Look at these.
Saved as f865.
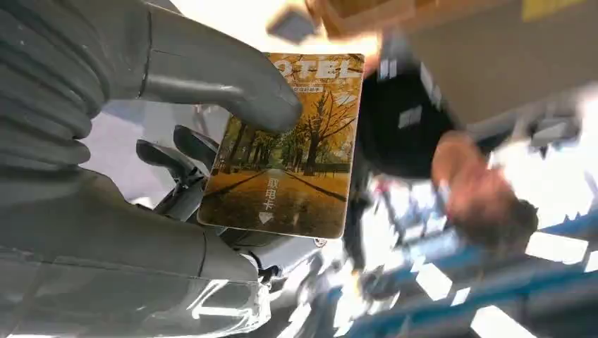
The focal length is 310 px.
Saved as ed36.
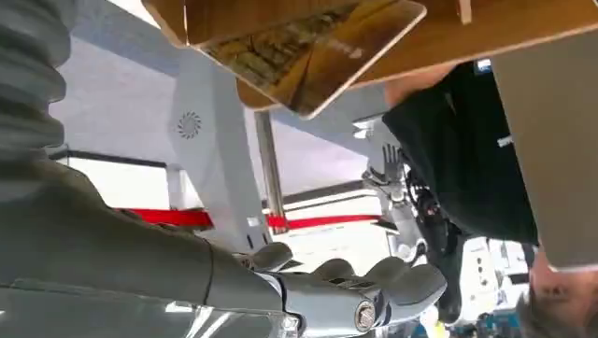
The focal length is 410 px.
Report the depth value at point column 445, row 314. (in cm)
173.5 cm.
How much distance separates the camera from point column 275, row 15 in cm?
14.8 cm.
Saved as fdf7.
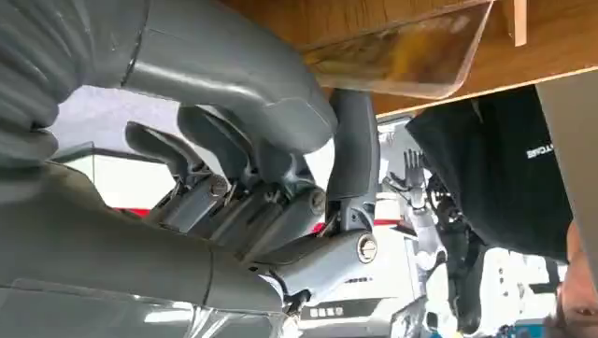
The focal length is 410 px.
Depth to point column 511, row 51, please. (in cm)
13.7 cm.
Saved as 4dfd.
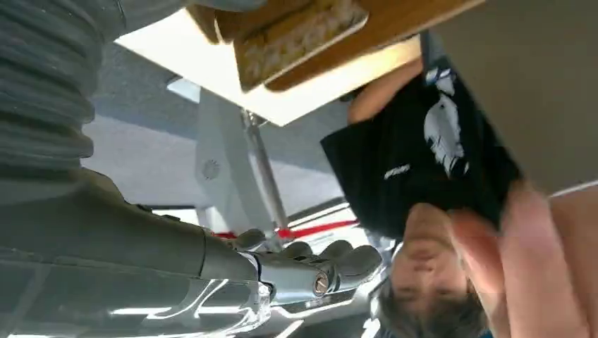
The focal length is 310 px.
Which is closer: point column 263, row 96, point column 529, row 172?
Point column 529, row 172.
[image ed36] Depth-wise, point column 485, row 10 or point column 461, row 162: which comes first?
Point column 485, row 10.
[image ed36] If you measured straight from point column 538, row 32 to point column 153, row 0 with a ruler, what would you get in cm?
13.9 cm.
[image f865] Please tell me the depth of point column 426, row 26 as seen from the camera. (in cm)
42.9 cm.
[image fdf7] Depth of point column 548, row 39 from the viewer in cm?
13.2 cm.
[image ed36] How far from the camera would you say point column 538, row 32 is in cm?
14.2 cm.
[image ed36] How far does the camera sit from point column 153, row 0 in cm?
14.2 cm.
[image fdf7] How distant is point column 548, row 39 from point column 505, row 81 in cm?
2.1 cm.
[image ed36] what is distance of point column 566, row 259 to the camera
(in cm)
20.7 cm.
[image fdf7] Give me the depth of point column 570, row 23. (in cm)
13.0 cm.
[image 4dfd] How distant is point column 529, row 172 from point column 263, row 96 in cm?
32.8 cm.
